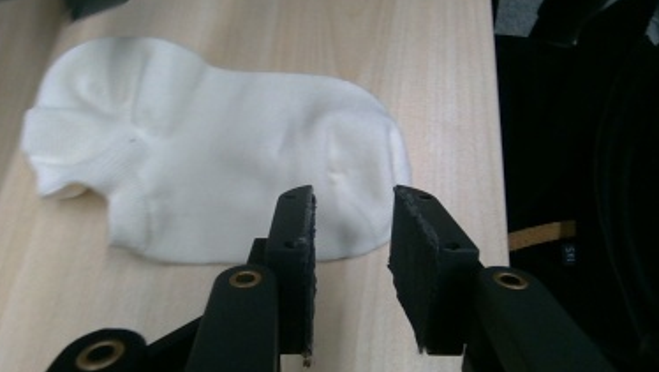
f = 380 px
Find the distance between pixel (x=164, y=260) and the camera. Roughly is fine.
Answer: About 6 in.
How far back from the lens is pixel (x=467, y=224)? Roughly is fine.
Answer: About 6 in.
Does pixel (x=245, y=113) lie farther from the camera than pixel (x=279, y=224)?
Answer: Yes.
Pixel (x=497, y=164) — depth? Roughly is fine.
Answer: About 7 in.
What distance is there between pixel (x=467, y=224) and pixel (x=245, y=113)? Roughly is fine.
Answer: About 4 in.
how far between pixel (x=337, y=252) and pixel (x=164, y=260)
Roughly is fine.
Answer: About 3 in.
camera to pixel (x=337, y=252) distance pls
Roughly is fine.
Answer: About 6 in.
